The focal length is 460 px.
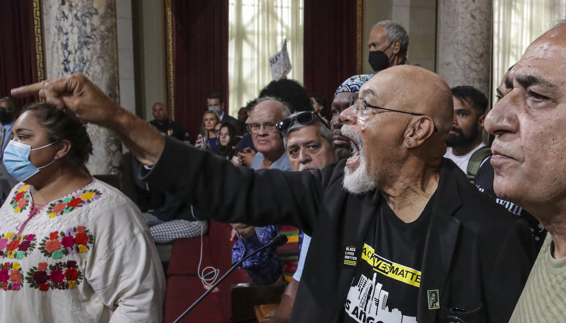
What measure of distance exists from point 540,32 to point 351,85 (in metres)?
1.05

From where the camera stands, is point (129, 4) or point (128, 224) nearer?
point (128, 224)

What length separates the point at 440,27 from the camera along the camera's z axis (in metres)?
6.23

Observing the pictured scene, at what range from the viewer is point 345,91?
2154 millimetres

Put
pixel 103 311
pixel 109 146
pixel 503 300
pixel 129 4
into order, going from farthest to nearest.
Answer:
pixel 129 4, pixel 109 146, pixel 103 311, pixel 503 300

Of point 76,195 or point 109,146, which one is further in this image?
point 109,146

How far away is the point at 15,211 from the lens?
82.4 inches

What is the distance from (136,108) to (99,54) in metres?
4.64

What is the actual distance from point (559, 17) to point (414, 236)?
24.2 inches

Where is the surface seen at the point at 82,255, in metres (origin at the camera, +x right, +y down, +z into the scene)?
(-0.83, 0.39, 1.91)

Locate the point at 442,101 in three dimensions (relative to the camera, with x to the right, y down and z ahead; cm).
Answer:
(47, -18, 135)

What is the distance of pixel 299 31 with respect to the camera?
10.4 m

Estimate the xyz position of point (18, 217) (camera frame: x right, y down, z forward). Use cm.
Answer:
(-118, 25, 206)

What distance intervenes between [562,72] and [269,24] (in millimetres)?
9970

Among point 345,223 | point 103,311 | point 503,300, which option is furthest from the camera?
point 103,311

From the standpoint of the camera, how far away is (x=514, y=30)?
1028 centimetres

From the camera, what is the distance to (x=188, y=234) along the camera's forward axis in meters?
4.95

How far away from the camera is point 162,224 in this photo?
199 inches

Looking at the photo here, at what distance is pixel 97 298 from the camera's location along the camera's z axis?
194 cm

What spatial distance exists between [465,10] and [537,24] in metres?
5.50

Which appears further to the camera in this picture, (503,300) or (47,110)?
(47,110)

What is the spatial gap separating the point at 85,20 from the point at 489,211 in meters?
4.46

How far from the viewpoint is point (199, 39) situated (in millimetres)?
9914
